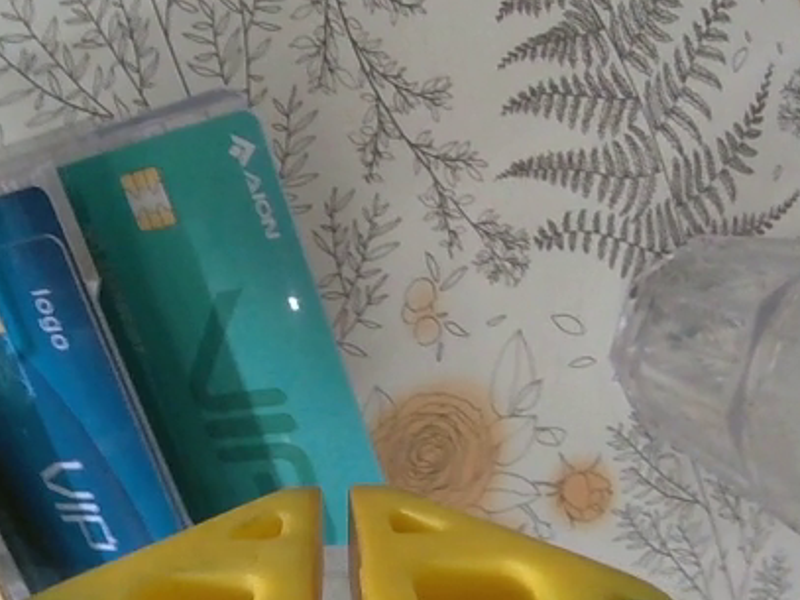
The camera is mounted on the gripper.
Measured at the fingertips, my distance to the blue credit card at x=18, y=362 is 76mm.
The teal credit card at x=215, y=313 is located 55mm from the end effector's fingertips.
